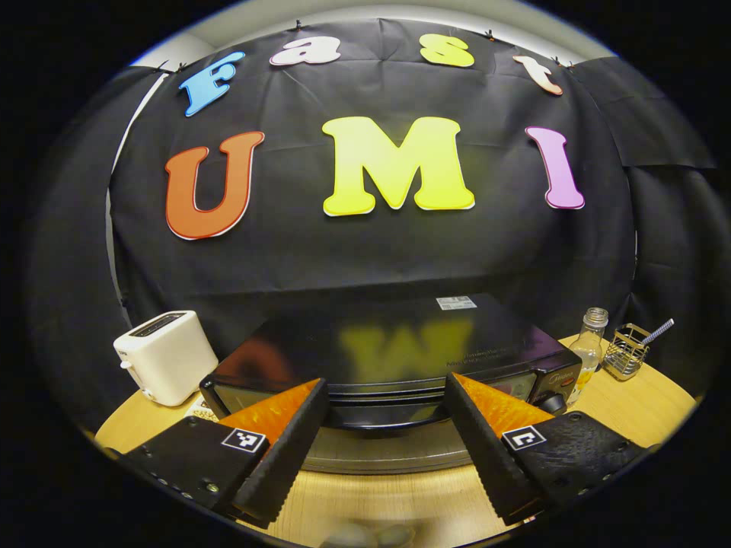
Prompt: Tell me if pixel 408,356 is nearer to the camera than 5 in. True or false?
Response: False

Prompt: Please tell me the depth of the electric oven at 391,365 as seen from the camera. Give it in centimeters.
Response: Approx. 17.6 cm

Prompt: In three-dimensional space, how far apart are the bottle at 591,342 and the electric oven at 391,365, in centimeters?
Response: Approx. 26.2 cm

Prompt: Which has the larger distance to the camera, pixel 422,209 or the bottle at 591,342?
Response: Pixel 422,209

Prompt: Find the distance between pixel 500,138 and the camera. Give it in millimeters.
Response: Approx. 474 mm

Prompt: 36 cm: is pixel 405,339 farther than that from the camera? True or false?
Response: False

